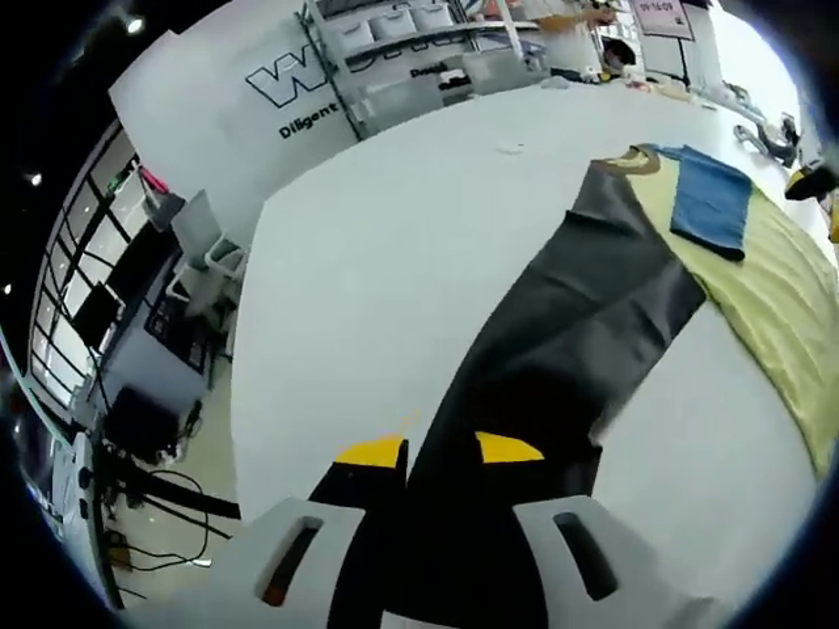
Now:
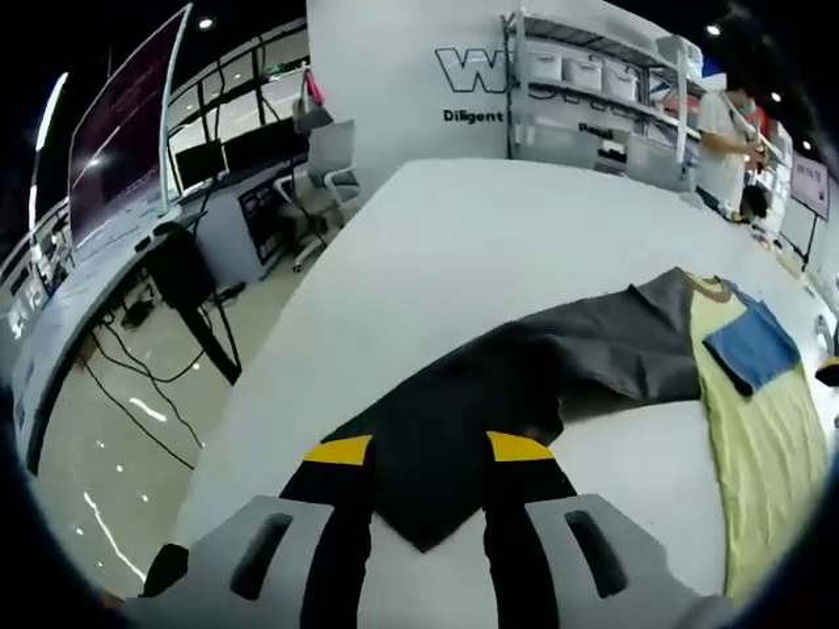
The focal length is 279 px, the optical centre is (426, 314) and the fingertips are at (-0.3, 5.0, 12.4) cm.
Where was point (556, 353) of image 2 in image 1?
[555, 376]
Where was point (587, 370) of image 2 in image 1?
[597, 374]
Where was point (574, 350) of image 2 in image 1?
[569, 359]
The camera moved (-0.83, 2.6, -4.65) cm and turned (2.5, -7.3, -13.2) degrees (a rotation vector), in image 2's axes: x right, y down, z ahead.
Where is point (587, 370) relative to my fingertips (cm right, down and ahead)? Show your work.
Match in image 1: (597, 374)
Lens distortion: too large to triangulate
Estimated depth ≈ 16.6 cm
Right of the camera ≈ 11.1 cm
Down from the camera ≈ 3.9 cm
Offset = (right, down, depth) − fingertips = (11.1, 3.9, 16.6) − (-0.3, 5.0, 12.4) = (11.4, -1.1, 4.2) cm
Between the fingers? no
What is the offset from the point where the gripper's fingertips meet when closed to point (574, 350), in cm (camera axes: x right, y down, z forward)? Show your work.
Match in image 1: (569, 359)
Lens distortion: large, but it mostly cancels out here
Without the rotation = (569, 359) rotated by (-2.5, 7.3, 13.2) degrees = (602, 414)
Disparity in y = 414 − 350 = 64 px
Pixels from centre = 414 − 314 = 100 px
Depth = (focal length × move down − pixels from centre × move ahead) ÷ disparity = (279 × 2.6 − 100 × (-4.65)) ÷ 64 = (725.4 − (-465)) ÷ 64 = 1190.4 ÷ 64 = 18.6 cm
Right of the camera ≈ 11.1 cm
Down from the camera ≈ 2.7 cm
Offset = (right, down, depth) − fingertips = (11.1, 2.7, 18.6) − (-0.3, 5.0, 12.4) = (11.4, -2.3, 6.2) cm
Between the fingers? no
